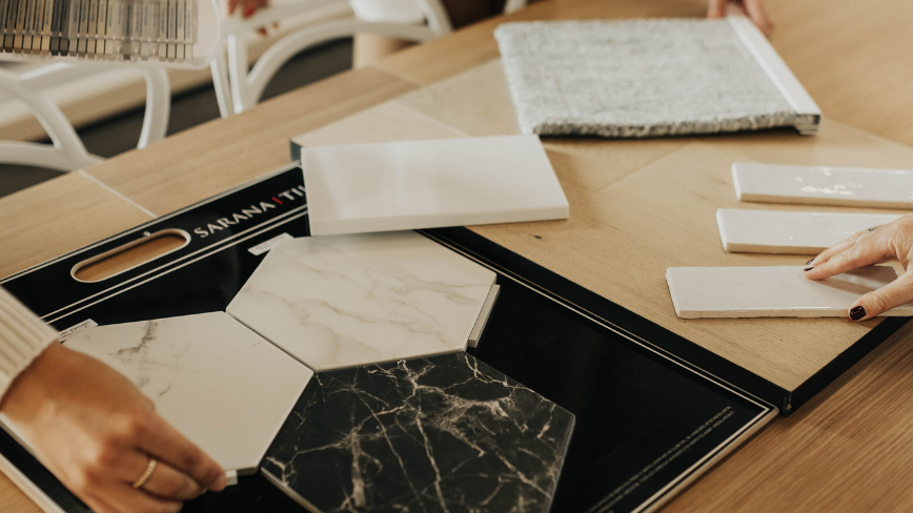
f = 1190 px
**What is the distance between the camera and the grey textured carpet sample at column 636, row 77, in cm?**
It's roughly 112.9 cm from the lens.

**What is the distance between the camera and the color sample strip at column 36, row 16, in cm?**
It's roughly 96.0 cm from the lens.

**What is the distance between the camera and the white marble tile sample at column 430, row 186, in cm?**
It's roughly 94.9 cm from the lens.

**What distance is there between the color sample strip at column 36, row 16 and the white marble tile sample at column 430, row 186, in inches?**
That's roughly 13.6 in.

